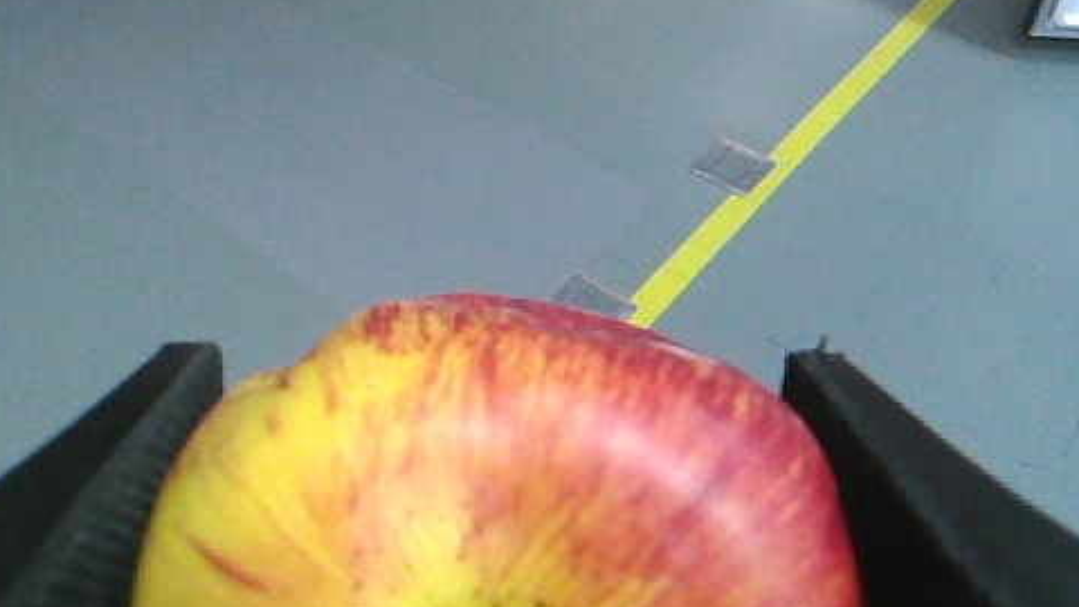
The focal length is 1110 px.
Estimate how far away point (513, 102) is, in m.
2.061
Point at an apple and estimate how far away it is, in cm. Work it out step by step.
Pixel: (502, 511)
Opposite edges: (156, 510), (839, 510)
Span in pixels = 839 - 156 = 683 px
Real span ~ 5.9 cm
Distance = focal length * real span / span in pixels = 1110 * 5.9 / 683 = 9.6 cm
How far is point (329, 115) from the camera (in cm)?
202.8
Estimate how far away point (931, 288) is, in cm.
171.7
